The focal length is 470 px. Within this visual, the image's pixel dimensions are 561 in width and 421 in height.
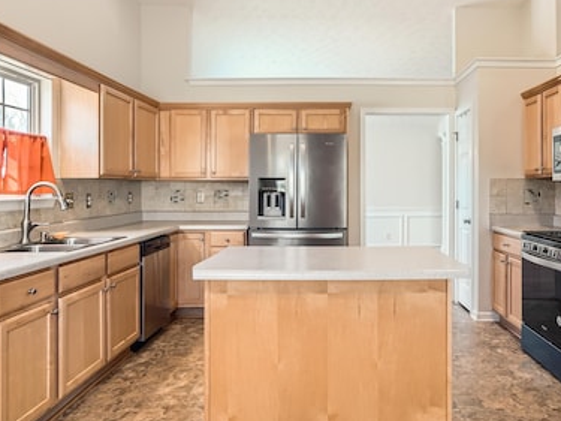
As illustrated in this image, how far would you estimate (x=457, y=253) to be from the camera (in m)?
5.01

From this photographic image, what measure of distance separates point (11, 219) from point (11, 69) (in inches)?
40.6

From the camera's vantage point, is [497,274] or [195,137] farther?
[195,137]

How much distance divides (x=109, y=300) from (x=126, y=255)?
396 millimetres

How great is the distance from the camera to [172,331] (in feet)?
14.4

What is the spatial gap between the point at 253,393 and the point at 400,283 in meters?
0.87

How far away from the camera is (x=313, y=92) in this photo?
202 inches

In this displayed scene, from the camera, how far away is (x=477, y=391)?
112 inches

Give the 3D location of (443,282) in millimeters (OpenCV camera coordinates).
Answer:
(787, 344, 2202)

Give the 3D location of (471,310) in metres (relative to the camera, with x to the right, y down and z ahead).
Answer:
(1.85, 0.96, 4.39)

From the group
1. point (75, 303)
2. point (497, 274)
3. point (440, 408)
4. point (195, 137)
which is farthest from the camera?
point (195, 137)

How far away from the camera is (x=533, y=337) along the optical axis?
330 centimetres

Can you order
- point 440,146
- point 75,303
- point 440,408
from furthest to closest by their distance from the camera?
point 440,146 → point 75,303 → point 440,408

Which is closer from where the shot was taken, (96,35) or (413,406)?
(413,406)

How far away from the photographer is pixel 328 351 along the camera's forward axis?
7.45 ft

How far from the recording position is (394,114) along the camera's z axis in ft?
16.6

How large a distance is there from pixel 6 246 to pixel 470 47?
179 inches

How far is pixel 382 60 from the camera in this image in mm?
5568

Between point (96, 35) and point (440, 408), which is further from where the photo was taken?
point (96, 35)

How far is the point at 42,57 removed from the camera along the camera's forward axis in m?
3.07

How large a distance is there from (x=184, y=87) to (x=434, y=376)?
417 centimetres

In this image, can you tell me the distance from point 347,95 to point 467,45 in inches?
55.2

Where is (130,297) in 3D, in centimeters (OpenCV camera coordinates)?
(-108, 63, 369)
